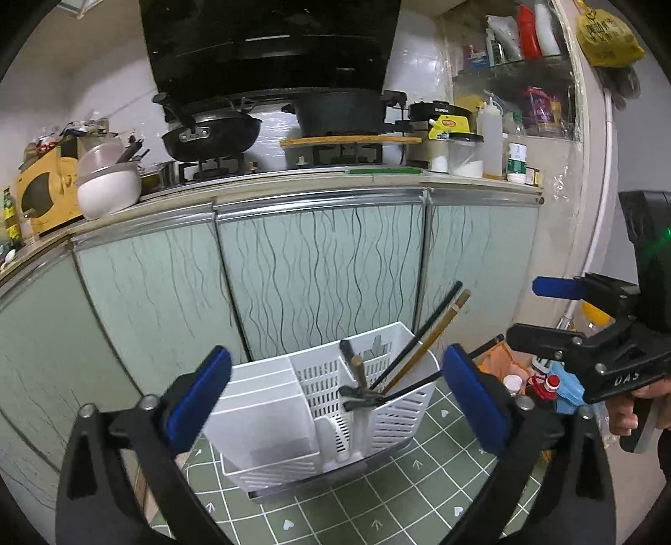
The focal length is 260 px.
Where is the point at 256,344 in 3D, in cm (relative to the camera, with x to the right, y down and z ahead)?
(-20.0, 16.9, 61.9)

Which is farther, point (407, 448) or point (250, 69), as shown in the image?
point (250, 69)

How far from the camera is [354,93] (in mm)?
586

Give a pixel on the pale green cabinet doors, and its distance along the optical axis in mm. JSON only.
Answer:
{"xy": [319, 268], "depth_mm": 559}

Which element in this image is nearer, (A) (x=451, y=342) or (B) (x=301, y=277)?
(B) (x=301, y=277)

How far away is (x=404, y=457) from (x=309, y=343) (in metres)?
0.397

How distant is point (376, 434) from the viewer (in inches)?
9.56

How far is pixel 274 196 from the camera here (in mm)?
474

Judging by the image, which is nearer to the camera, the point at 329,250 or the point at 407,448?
the point at 407,448

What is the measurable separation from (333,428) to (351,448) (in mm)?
72

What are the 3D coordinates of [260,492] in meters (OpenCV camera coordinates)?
(-0.089, 0.254, 0.217)

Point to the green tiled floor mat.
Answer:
[377,503]

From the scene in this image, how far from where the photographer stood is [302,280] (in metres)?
0.563

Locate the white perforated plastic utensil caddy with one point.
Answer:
(319, 411)

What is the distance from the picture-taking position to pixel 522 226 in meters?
0.600

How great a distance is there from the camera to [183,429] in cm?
6.2

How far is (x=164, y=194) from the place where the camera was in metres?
0.469

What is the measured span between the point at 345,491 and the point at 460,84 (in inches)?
54.84

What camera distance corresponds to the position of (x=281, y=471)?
0.213 m

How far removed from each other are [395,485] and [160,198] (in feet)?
2.242
